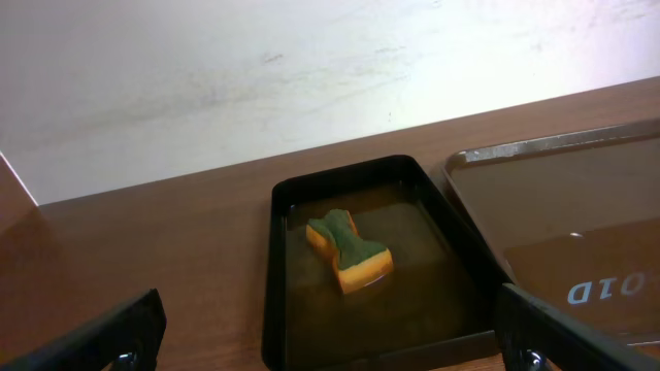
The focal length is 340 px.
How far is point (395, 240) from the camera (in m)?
0.36
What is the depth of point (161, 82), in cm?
54.4
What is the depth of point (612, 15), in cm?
54.7
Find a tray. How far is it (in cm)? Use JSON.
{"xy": [410, 324], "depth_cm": 27.4}
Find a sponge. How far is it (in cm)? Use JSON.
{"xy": [358, 257], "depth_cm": 31.8}
